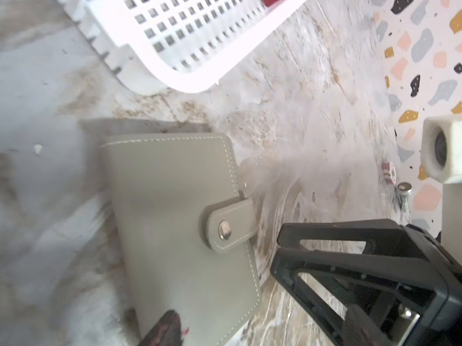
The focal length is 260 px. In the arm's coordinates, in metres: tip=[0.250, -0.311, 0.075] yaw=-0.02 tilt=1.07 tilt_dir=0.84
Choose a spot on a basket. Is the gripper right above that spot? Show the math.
Basket: pixel (176, 23)
Going straight down, the gripper lands at: (192, 306)
Offset right in the image ≈ -0.016 m
Offset up in the image ≈ 0.143 m
Image right, in the arm's axes = (cos(yaw), sin(yaw)) = (cos(-0.02), sin(-0.02)) = (1.000, -0.020)
Image up, in the arm's axes = (-sin(yaw), cos(yaw)) = (0.020, 1.000)
Move = offset right · image right + offset up · image up = -0.016 · (1.000, -0.020) + 0.143 · (0.020, 1.000) = (-0.013, 0.143) m
Goal = tip + move = (0.250, -0.311) + (-0.013, 0.143) = (0.237, -0.168) m
Distance to move = √((-0.013)² + 0.143²) = 0.144 m
Lined up (within 0.02 m)? 0.144 ≥ 0.02, so no
